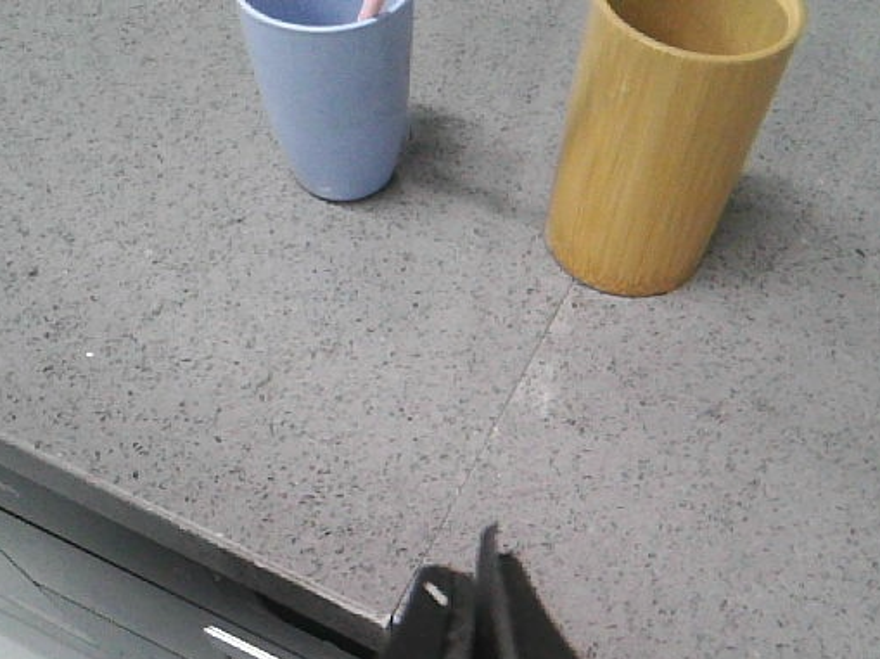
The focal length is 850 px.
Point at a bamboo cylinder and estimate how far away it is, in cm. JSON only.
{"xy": [675, 85], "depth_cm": 31.5}
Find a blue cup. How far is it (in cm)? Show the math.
Pixel: (332, 73)
Endpoints: (263, 100), (407, 100)
Apparent span = 407 - 263 = 144 px
Physical span: about 6.6 cm
Distance from the camera = focal length * physical span / apparent span = 850 * 6.6 / 144 = 39.0 cm
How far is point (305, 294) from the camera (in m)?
0.407
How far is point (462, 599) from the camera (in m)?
0.101
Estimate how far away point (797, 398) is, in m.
0.385
